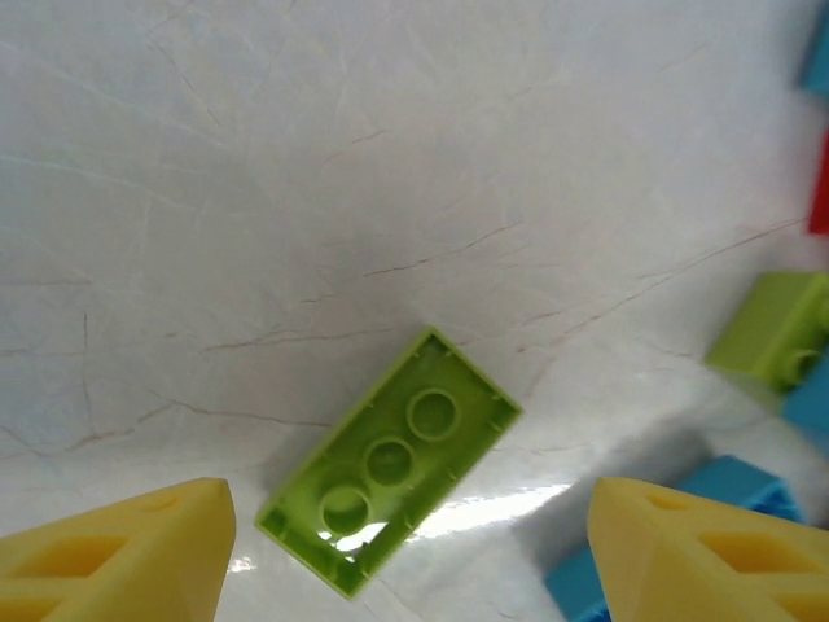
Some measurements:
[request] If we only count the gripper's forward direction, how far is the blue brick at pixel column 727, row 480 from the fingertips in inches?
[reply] Around 1.2in to go.
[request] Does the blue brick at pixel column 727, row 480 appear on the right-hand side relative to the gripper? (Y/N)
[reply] Y
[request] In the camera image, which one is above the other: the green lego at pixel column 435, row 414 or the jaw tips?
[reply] The green lego at pixel column 435, row 414 appears above the jaw tips in the camera image.
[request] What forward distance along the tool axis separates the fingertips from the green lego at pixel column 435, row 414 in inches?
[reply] 1.4in.
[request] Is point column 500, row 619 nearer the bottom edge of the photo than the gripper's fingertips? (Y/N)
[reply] Y.
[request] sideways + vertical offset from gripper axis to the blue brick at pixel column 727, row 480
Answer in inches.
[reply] Move the gripper 3.3in to the right and 1.0in down.
